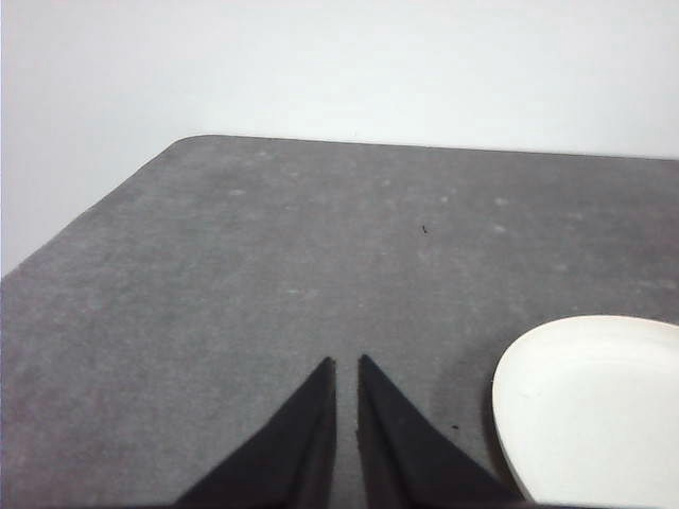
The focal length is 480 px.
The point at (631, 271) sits 432 millimeters from the camera.
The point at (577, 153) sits 728 millimeters from the camera.
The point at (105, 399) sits 282 millimeters from the camera.
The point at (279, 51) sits 674 millimeters from the camera.
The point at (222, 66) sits 687 millimeters from the camera.
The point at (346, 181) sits 597 millimeters from the camera.
